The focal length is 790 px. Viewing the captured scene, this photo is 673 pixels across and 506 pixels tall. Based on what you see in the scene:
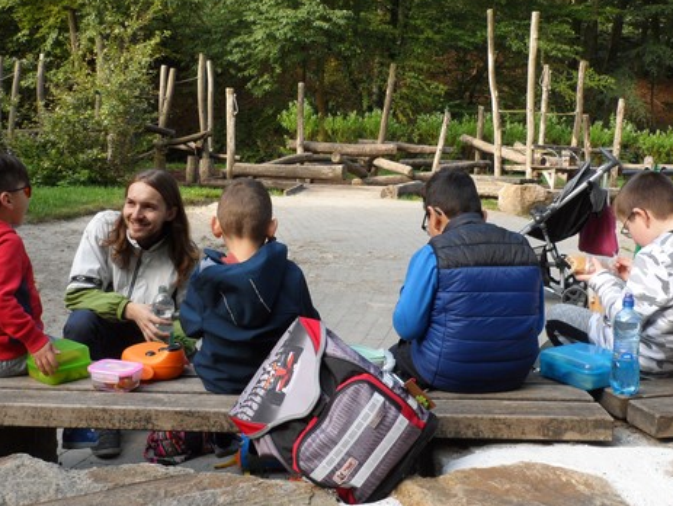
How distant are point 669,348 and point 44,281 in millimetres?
6117

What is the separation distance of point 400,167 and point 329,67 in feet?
37.4

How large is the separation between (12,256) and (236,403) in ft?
3.20

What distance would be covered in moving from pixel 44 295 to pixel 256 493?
5417 mm

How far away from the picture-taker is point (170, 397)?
277cm

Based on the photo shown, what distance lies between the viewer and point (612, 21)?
3335 cm

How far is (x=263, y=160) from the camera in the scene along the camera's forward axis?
2875cm

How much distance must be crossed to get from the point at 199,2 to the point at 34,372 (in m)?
27.7

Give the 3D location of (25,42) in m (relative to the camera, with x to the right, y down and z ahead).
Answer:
(-12.21, -8.25, 30.01)

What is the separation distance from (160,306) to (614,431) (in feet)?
6.53

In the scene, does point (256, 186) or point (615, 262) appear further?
point (615, 262)

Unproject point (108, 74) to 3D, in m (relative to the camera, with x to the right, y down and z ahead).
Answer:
(-5.34, -4.17, 18.01)

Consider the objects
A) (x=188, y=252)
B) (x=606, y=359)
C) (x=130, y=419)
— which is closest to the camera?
(x=130, y=419)

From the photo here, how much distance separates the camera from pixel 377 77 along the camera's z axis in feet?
97.5

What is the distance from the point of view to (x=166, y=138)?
19.9 m

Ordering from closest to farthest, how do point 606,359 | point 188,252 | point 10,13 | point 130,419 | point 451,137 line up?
1. point 130,419
2. point 606,359
3. point 188,252
4. point 451,137
5. point 10,13

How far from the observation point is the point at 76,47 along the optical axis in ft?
90.1

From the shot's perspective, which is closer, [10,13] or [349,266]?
[349,266]

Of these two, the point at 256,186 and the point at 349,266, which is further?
the point at 349,266

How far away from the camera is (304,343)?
2.47 meters

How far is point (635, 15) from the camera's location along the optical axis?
1235 inches

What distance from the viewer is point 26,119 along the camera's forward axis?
25.7 m

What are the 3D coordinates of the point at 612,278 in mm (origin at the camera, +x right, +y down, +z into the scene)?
(1218, 111, 3567)
